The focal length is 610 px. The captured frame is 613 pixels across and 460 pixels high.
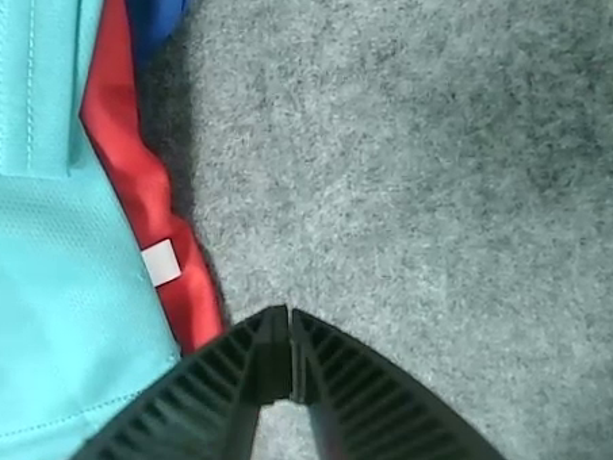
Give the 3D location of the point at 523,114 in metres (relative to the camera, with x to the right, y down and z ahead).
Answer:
(0.067, -0.036, 0.187)

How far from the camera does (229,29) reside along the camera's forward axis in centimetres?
20.8

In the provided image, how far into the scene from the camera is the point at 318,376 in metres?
0.11

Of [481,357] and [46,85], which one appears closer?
[46,85]

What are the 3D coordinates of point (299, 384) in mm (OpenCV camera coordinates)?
(-1, 30, 120)

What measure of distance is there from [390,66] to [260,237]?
0.07 meters

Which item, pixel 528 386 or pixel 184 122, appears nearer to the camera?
pixel 528 386

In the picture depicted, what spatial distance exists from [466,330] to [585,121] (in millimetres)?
75

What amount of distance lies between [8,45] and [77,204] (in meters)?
0.05

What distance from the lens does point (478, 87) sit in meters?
0.19

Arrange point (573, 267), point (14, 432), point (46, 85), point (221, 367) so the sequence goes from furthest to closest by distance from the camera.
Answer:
1. point (14, 432)
2. point (573, 267)
3. point (46, 85)
4. point (221, 367)

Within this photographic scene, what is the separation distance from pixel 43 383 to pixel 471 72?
6.69 inches

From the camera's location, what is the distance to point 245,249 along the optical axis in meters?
0.21

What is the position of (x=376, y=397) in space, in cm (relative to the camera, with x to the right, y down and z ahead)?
(1.2, 2.8, 10.2)

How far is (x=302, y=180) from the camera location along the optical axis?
8.15 inches

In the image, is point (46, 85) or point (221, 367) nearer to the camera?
point (221, 367)

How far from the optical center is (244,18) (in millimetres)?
206

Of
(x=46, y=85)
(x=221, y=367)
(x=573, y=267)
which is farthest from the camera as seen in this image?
(x=573, y=267)

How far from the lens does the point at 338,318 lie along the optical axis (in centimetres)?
20.9

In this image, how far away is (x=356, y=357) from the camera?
113 mm

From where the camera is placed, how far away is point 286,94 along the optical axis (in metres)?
0.21

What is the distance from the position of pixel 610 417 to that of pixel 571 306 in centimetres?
3.6

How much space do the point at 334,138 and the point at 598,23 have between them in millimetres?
87
